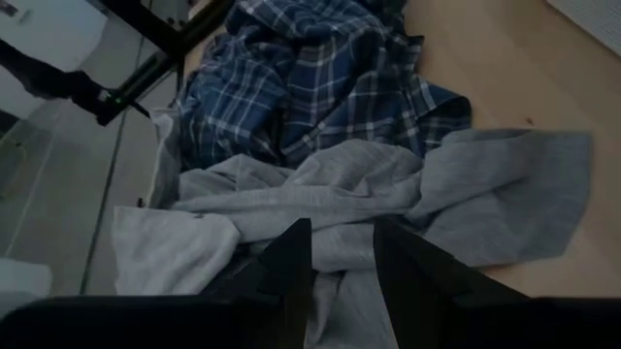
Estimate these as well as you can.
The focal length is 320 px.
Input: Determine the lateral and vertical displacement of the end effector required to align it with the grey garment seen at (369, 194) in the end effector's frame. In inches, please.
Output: 1.0 in right, 1.1 in down
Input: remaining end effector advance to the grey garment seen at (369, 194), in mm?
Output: 91 mm
